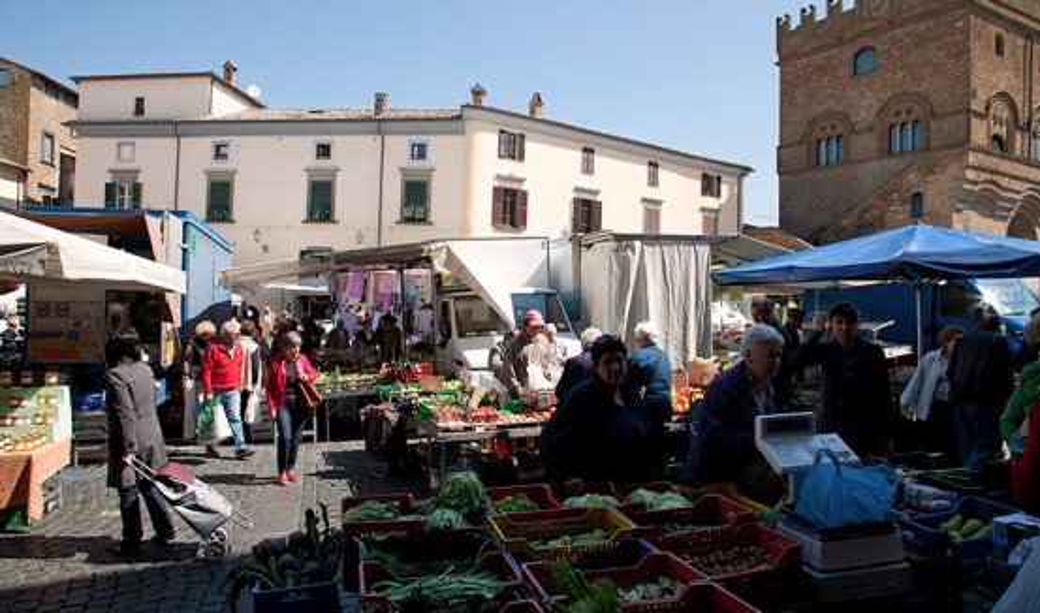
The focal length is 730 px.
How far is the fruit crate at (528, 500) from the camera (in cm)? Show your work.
Endpoints: (485, 489), (562, 506)
Real size ≈ 39.5 cm
Size in pixels = sqrt((562 - 485)^2 + (506 - 489)^2) = 79 px
Depth = focal length * real size / size in pixels = 730 * 39.5 / 79 = 365.0 cm
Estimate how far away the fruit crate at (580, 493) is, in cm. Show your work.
Endpoints: (552, 493), (616, 493)
Real size ≈ 32.7 cm
Size in pixels = 616 - 552 = 64 px
Depth = focal length * real size / size in pixels = 730 * 32.7 / 64 = 373.0 cm
